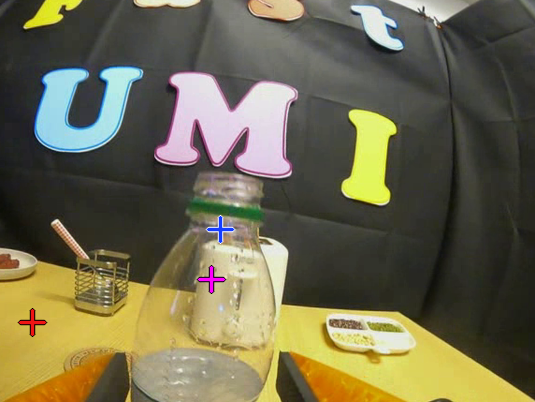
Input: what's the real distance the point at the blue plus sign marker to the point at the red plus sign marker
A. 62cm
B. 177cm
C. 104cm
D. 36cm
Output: D
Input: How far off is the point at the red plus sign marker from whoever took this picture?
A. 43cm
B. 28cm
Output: B
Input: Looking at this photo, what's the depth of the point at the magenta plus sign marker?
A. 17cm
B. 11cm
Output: B
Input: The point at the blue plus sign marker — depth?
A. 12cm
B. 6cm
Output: A
